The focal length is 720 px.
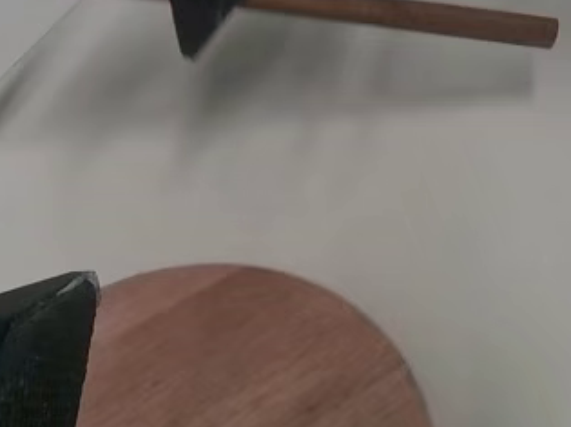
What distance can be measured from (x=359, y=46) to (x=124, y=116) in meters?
0.11

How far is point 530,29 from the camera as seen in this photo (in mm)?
270

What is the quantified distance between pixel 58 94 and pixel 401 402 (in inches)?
9.71

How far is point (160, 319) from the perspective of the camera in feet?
0.72

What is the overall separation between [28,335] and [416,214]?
188mm

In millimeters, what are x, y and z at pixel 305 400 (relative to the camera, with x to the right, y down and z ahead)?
(5, 50, 190)

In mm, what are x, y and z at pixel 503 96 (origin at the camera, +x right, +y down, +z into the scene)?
(88, -47, 291)

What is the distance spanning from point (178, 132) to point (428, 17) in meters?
0.12

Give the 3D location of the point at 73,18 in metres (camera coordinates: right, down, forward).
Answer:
(-0.122, -0.112, 0.411)

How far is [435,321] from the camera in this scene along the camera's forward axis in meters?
0.21

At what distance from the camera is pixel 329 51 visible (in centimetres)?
33.7

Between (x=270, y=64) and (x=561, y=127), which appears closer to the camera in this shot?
(x=561, y=127)

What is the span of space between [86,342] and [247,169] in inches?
7.47

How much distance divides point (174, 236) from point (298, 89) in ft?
0.32

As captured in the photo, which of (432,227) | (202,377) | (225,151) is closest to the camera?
(202,377)

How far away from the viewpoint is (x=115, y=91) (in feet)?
1.14

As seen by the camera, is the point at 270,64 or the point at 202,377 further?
the point at 270,64

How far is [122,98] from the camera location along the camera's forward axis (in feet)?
1.12

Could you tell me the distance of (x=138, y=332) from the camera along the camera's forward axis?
21.7cm

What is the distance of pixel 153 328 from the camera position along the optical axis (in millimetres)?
217

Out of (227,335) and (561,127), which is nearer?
(227,335)

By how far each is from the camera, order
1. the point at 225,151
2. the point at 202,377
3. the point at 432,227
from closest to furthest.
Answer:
1. the point at 202,377
2. the point at 432,227
3. the point at 225,151

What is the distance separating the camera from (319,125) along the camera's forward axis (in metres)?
0.30
